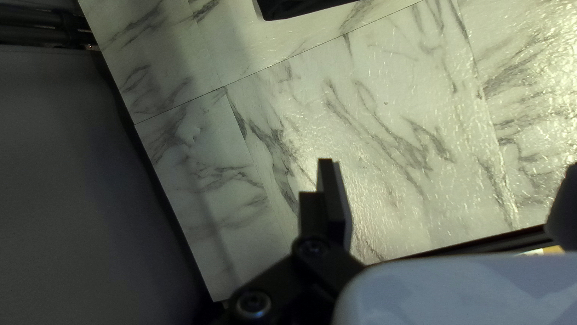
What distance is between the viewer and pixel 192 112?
549mm

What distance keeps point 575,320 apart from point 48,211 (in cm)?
49.1

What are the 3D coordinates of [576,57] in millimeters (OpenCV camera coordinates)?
(319, -115, 430)

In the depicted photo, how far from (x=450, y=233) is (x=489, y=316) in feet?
1.577

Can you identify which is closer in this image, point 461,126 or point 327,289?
point 327,289

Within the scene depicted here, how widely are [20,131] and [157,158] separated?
0.182 meters

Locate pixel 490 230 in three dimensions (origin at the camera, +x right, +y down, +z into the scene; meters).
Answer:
(0.261, 0.088, 0.493)

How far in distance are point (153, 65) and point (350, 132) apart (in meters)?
0.293

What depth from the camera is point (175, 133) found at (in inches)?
22.15

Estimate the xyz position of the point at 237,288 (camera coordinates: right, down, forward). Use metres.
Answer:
(-0.081, 0.200, 0.600)

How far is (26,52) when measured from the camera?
0.478m

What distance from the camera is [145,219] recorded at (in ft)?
1.855

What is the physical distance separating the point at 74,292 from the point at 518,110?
1.822ft

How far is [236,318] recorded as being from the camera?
0.287 feet

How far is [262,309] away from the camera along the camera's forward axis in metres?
0.089

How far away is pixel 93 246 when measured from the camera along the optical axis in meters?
0.470

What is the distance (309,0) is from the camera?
1.536 feet

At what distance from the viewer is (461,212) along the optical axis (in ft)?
1.629

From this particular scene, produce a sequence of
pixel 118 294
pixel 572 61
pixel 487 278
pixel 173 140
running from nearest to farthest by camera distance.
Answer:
1. pixel 487 278
2. pixel 572 61
3. pixel 118 294
4. pixel 173 140

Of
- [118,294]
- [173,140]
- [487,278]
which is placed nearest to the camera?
[487,278]

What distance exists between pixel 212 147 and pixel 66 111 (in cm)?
19.5

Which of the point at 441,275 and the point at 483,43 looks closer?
the point at 441,275
